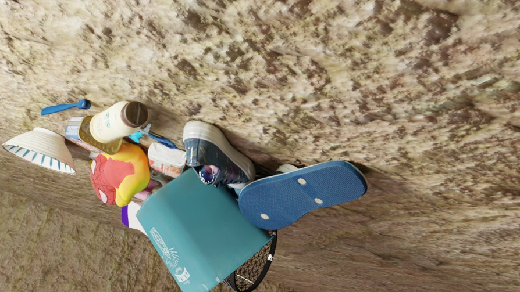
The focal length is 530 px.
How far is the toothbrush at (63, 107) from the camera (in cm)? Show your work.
Edges: (41, 110), (90, 103)
Real size parallel to the image plane ≈ 9.5 cm
Apparent size = √((90 - 41)² + (110 - 103)²) = 49 px
Depth = focal length · real size / apparent size = 530 · 9.5 / 49 = 102.8 cm
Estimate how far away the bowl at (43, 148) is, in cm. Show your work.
Edges: (2, 144), (75, 171)
Real size parallel to the image plane ≈ 18.3 cm
Apparent size = √((75 - 2)² + (171 - 144)²) = 78 px
Depth = focal length · real size / apparent size = 530 · 18.3 / 78 = 124.3 cm
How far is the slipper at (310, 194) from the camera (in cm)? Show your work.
Edges: (241, 213), (362, 173)
Real size parallel to the image plane ≈ 22.4 cm
Apparent size = √((362 - 241)² + (213 - 173)²) = 127 px
Depth = focal length · real size / apparent size = 530 · 22.4 / 127 = 93.5 cm
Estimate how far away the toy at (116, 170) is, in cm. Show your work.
Edges: (123, 142), (123, 206)
Real size parallel to the image plane ≈ 14.3 cm
Apparent size = 206 - 142 = 64 px
Depth = focal length · real size / apparent size = 530 · 14.3 / 64 = 118.4 cm
